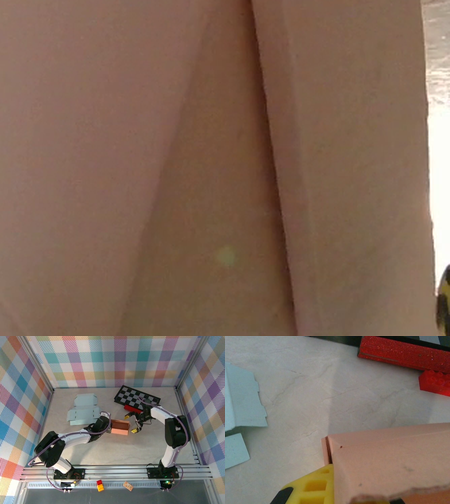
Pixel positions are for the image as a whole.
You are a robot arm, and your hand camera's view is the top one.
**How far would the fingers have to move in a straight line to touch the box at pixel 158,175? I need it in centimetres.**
3.1

